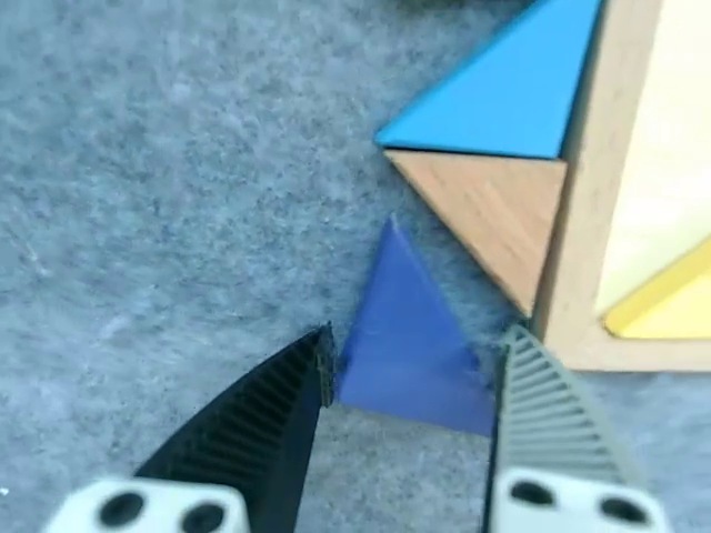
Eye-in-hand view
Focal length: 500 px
The range from the camera to the point at [234, 57] is 3.8 inches.
Between the point at [38, 342] and the point at [502, 109], the one closer to the camera is the point at [502, 109].
From the viewpoint of this photo, the point at [568, 137] is 3.8 inches away.
Seen from the camera, the point at [309, 29] lies at a depth of 3.7 inches.
In camera coordinates, the point at [476, 119] has a depth of 3.6 inches.
